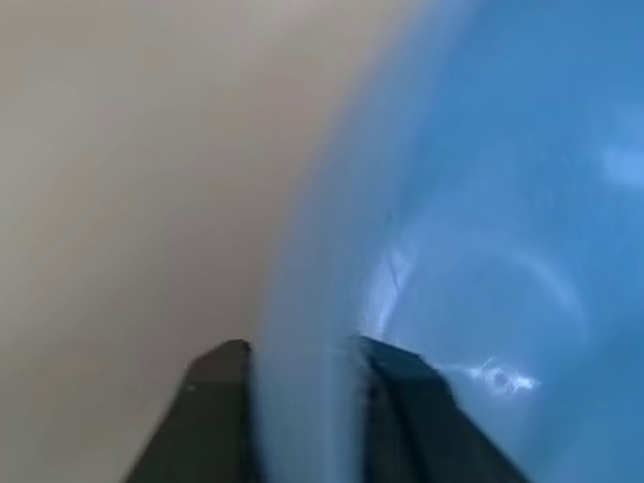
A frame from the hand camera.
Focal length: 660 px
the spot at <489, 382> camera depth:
120 mm
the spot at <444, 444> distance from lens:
68 mm
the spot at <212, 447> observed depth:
64 mm
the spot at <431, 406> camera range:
71 mm
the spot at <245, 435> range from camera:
66 mm
